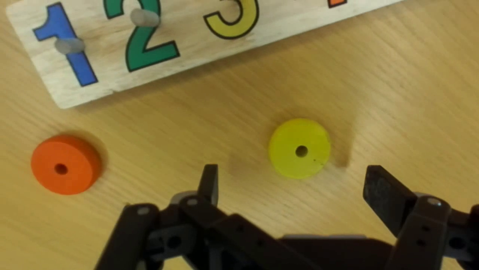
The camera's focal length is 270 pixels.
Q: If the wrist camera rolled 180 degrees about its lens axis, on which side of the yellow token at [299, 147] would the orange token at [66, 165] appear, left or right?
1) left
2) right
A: 2
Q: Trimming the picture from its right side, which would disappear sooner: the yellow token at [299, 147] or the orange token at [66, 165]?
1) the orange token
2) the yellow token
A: 2
